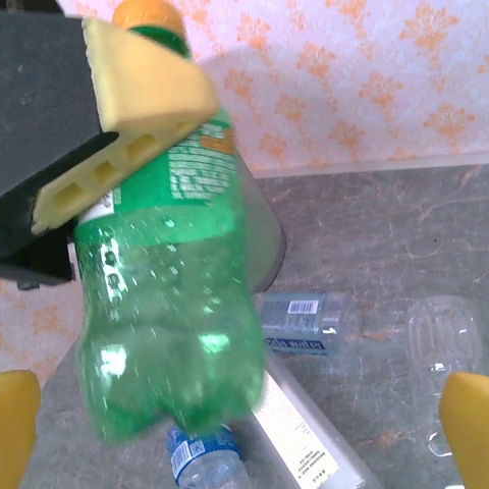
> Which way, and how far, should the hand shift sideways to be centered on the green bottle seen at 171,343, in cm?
2.1 left
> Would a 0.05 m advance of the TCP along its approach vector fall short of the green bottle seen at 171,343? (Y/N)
N
